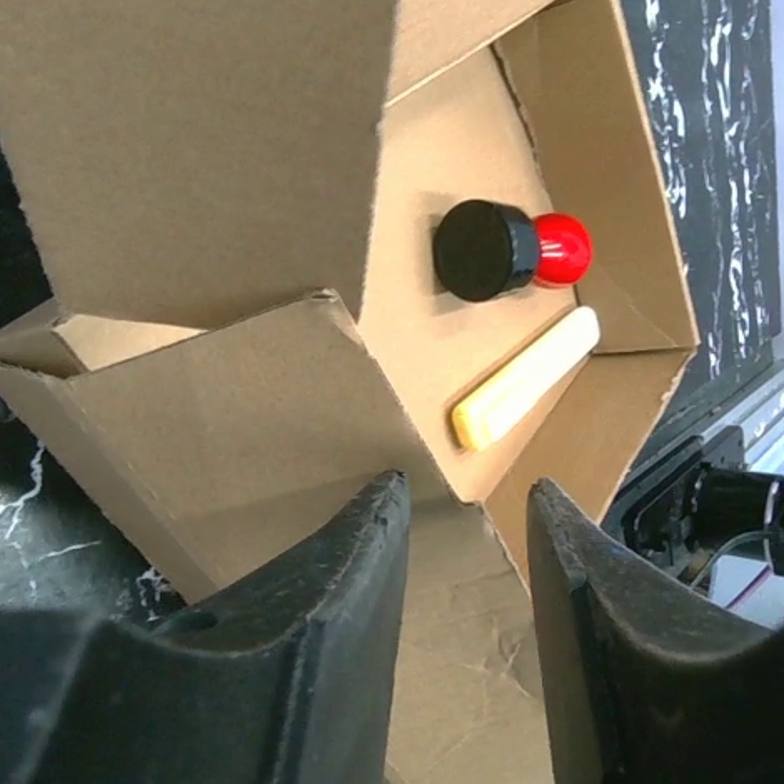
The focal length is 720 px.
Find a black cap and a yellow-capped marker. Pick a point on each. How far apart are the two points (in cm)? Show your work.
Black cap: pixel (486, 237), depth ≈ 29.2 cm
Yellow-capped marker: pixel (496, 406), depth ≈ 31.9 cm
Difference across the image ≈ 6.8 cm
Depth difference = 31.9 − 29.2 = 2.7 cm
Total distance = √(difference across the image² + depth difference²) = √(6.8² + 2.7²) = 7.3 cm
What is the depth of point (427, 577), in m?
0.166
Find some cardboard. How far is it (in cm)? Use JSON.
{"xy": [246, 154], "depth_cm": 10.6}
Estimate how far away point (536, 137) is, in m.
0.347
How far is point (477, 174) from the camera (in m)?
0.323
